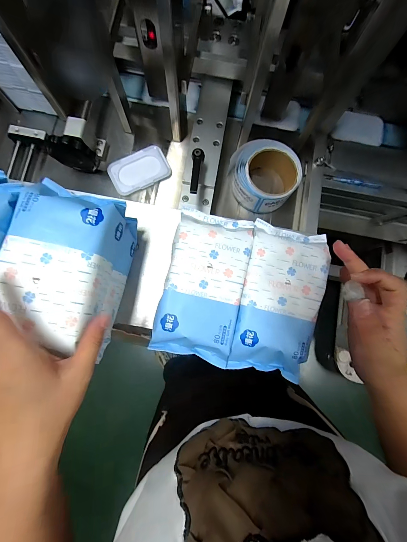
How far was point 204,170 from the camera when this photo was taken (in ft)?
1.298

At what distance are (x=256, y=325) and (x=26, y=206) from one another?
27.6 centimetres

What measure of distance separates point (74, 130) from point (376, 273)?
0.440m

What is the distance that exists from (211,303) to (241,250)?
0.075 metres

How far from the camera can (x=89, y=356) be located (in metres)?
0.238

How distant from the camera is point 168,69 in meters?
0.318

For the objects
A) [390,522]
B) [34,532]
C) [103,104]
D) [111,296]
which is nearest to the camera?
[390,522]

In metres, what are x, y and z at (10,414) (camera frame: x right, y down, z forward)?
(-0.152, 0.113, 0.202)

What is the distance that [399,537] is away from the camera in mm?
169

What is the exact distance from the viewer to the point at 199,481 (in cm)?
19.3

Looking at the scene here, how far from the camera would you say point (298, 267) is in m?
0.317

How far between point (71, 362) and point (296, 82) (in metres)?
0.479

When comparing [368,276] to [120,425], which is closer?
[368,276]

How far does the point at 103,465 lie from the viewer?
0.669 metres

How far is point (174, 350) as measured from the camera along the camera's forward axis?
321mm

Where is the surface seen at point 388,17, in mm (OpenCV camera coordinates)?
(194, -266, 270)

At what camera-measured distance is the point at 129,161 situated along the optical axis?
43.6 centimetres

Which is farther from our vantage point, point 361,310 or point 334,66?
point 334,66

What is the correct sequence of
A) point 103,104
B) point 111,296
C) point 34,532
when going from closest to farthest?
point 34,532 → point 111,296 → point 103,104

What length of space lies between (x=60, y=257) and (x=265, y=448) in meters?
0.255

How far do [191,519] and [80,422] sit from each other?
63.8 cm

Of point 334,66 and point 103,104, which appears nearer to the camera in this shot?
point 334,66

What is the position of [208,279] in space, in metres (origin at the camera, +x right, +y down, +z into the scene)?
(0.006, 0.011, 0.308)
